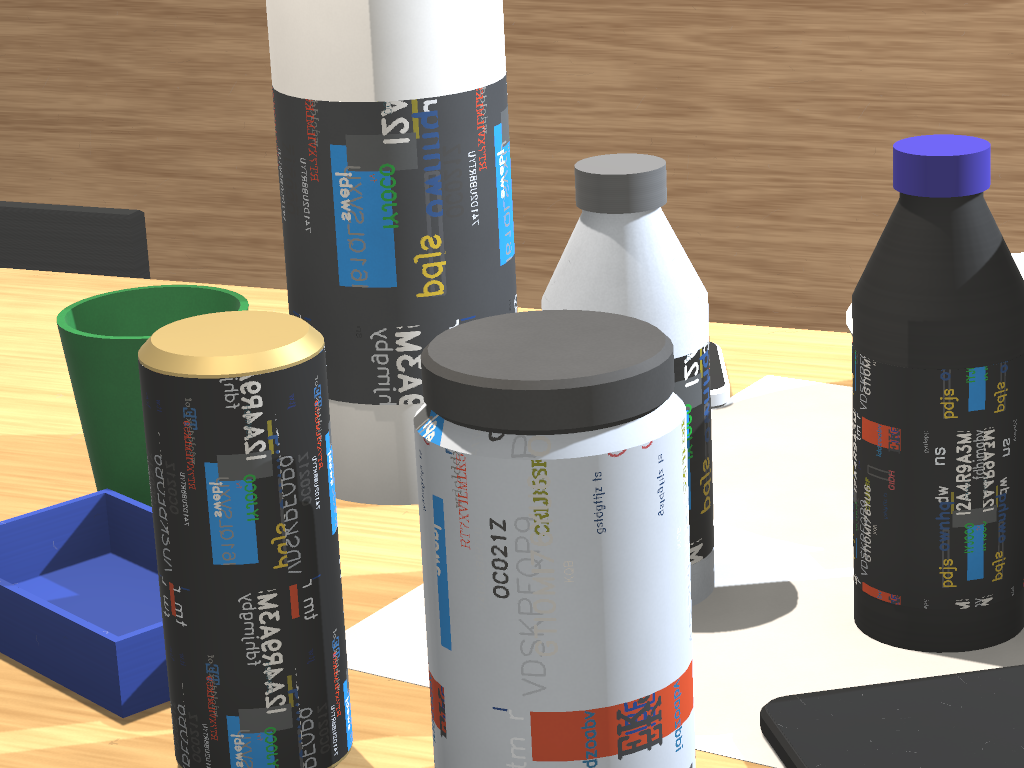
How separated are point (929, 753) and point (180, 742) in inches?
8.58

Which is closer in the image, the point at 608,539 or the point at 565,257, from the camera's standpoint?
the point at 608,539

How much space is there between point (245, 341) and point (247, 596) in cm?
7.2

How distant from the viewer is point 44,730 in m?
0.809

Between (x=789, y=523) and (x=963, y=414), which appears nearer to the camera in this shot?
(x=963, y=414)

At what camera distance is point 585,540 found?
2.233 feet

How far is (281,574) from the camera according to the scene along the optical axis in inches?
29.04

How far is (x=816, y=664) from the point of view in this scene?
82.8cm

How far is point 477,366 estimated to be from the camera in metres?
0.685

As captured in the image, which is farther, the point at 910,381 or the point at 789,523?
the point at 789,523

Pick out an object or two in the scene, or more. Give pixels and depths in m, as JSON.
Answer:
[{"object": "jar", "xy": [556, 544], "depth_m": 0.680}]

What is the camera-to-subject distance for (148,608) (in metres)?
0.891

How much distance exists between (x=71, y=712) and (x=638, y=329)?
23.7 cm

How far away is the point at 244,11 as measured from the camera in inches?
141.71

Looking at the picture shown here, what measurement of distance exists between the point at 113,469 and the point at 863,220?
2.500m

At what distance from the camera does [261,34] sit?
360.1cm

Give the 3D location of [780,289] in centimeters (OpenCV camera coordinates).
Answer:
(35.4, -12.5, 343.3)

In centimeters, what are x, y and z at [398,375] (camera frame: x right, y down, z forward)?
(-4.2, -0.3, 96.8)
